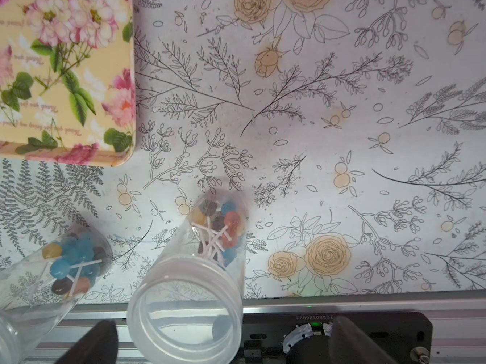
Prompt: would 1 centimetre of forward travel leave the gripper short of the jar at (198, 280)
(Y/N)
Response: Y

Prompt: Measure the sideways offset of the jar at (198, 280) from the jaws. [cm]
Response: left: 1.3 centimetres

